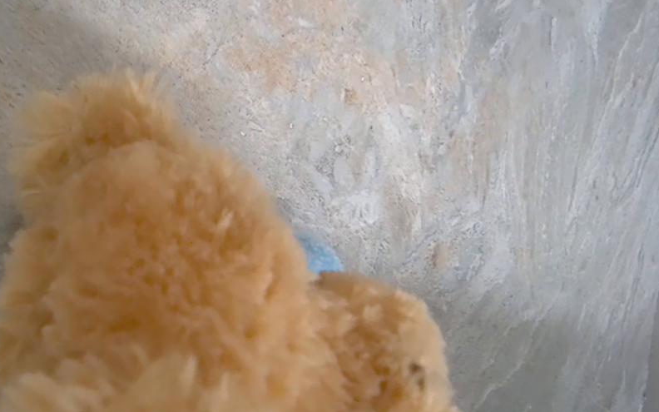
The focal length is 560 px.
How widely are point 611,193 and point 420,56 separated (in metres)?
0.31

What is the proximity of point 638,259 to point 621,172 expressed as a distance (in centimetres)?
10.2

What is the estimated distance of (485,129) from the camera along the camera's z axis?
37.8 cm

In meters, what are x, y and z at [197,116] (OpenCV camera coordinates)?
(-0.050, -0.030, 0.202)

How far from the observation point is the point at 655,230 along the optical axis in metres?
0.67

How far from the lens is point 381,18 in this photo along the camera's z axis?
0.29 meters

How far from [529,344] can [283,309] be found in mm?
393

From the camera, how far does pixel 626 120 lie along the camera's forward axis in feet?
1.88

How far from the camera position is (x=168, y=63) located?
19.0 cm

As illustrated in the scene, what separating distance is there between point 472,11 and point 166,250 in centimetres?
30.8

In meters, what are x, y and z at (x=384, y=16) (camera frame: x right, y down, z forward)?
(0.022, -0.085, 0.288)

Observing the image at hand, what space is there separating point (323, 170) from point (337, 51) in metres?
0.05

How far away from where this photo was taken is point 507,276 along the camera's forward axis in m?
0.42

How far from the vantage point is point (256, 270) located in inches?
3.67

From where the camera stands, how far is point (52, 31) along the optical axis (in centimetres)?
15.5

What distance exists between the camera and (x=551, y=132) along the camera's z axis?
45.2cm

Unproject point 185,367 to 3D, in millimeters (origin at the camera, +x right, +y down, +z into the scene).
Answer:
(-21, 22, 77)
